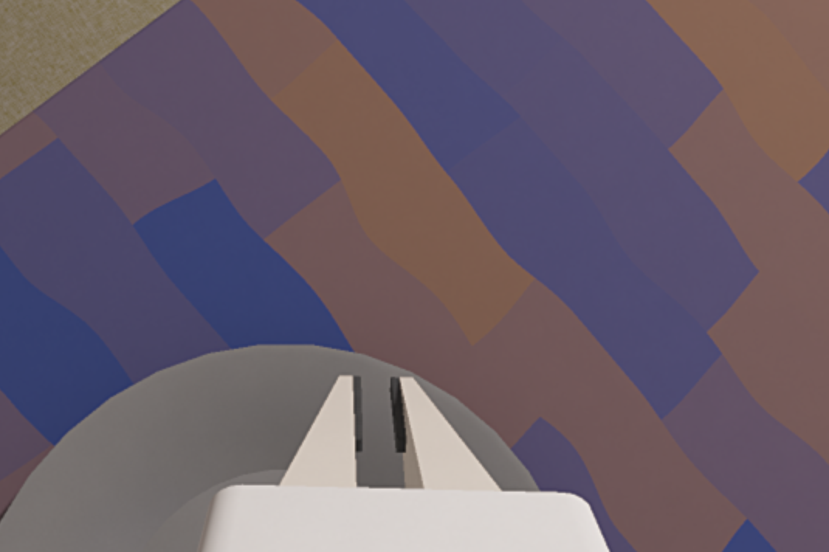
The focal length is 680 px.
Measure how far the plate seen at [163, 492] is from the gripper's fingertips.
Approximately 9.4 centimeters.
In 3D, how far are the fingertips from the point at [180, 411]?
Approximately 7.8 centimeters.
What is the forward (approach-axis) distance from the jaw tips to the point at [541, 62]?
Approximately 12.4 centimeters.
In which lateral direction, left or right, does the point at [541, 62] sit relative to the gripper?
Right.
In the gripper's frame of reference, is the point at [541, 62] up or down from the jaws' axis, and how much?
6.4 centimeters up.
